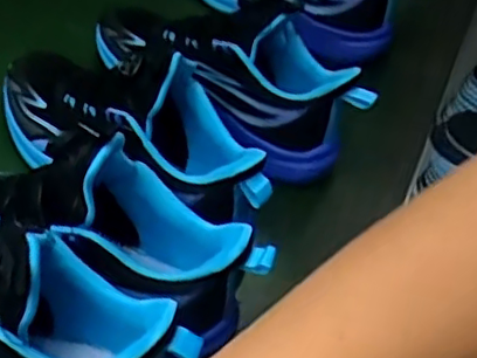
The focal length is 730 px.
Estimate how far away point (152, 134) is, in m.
0.55
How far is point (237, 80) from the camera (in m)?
0.65
